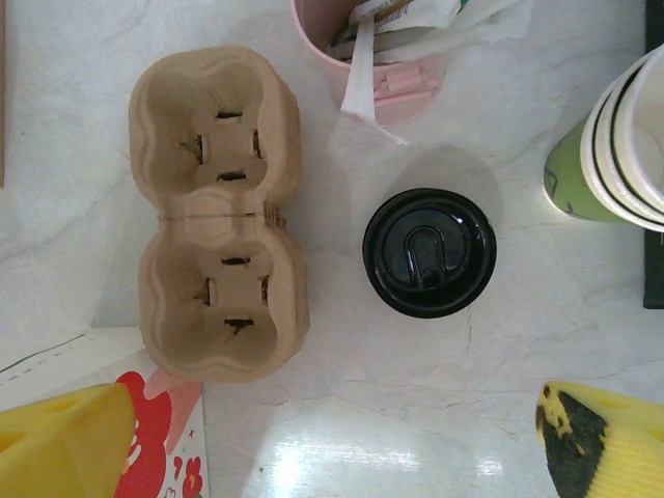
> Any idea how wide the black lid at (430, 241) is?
9.1 centimeters
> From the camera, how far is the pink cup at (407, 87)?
23.0 centimeters
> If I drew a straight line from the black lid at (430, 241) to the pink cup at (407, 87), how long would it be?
11.1 centimeters
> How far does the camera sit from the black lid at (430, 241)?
29.5 centimeters
